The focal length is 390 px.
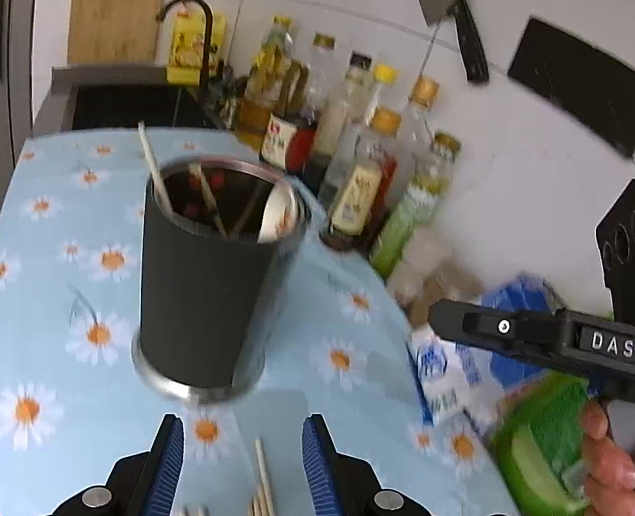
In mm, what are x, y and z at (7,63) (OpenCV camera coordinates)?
(-837, -635, 760)

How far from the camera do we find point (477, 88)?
429 mm

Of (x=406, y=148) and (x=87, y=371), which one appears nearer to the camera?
(x=87, y=371)

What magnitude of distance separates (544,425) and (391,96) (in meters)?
0.478

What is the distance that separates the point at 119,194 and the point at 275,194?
320 millimetres

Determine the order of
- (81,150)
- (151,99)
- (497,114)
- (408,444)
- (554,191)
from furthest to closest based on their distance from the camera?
(151,99) > (81,150) > (497,114) > (554,191) > (408,444)

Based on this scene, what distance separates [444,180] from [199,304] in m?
0.341

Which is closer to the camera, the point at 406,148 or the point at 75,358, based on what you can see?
the point at 75,358

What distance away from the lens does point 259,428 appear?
29.2 centimetres

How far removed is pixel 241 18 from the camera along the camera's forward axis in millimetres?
1003

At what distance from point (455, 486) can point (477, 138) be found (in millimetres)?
387

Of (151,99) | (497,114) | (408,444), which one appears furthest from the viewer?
(151,99)

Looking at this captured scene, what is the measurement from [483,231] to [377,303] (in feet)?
0.525

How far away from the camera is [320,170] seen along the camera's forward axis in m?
0.620

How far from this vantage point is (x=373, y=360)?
39.6 cm

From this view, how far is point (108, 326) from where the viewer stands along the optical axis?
0.315 m

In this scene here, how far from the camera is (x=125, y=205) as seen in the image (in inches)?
18.50

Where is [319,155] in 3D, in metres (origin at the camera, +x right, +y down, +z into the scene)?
(0.007, -0.167, 0.618)

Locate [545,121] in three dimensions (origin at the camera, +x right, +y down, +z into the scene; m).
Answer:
(0.254, -0.159, 0.357)

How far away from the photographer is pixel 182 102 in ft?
3.398

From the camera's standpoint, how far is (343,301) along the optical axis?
455 millimetres

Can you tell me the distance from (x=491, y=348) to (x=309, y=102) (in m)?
0.536

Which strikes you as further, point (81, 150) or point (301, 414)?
point (81, 150)
